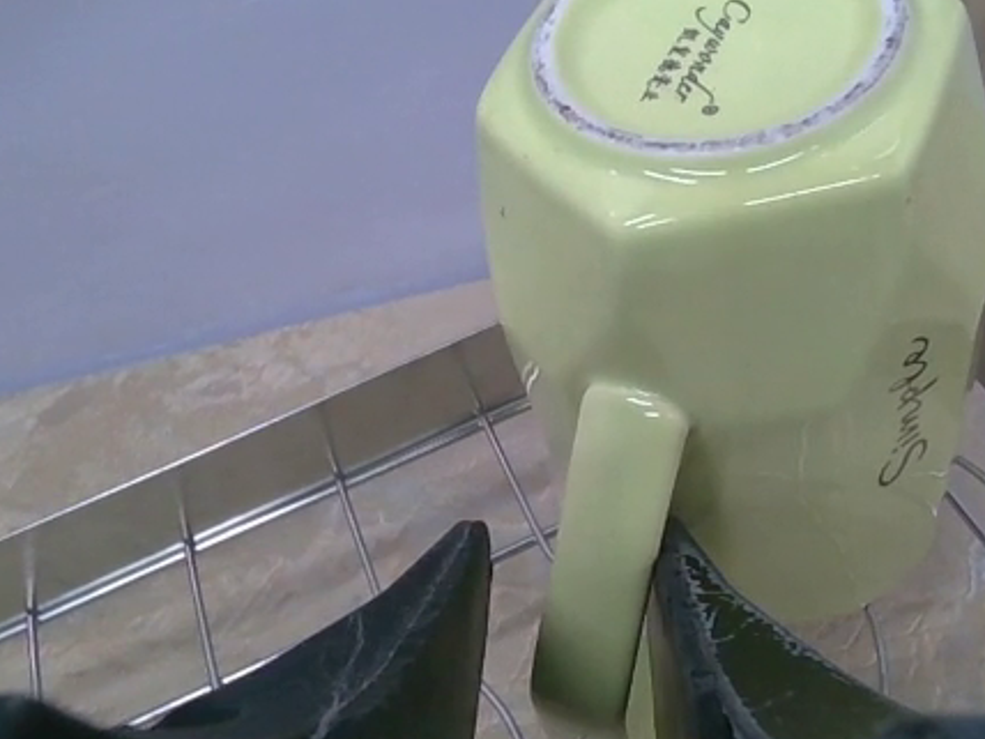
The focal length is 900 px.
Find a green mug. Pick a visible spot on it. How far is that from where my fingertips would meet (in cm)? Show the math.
Where the fingertips would meet: pixel (567, 541), depth: about 14.8 cm
Green mug: pixel (739, 169), depth: about 10.0 cm
Forward = object depth - fingertip depth = 10.0 - 14.8 = -4.8 cm
Right of the fingertips: about 2.2 cm
Down from the fingertips: about -5.0 cm
Total distance = sqrt(forward^2 + right^2 + down^2) = sqrt((-4.8)^2 + 2.2^2 + (-5.0)^2) = 7.3 cm
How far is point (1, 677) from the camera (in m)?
0.251
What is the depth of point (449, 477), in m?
0.270
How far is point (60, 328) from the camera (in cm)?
30.3
